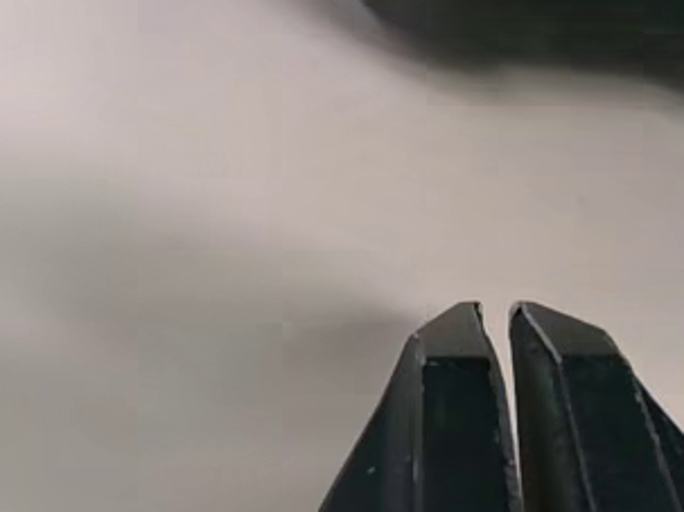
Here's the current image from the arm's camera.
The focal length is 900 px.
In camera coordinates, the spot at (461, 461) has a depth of 6.7 centimeters.
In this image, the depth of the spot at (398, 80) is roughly 12.0 centimeters.
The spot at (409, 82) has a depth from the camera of 12.0 centimeters.
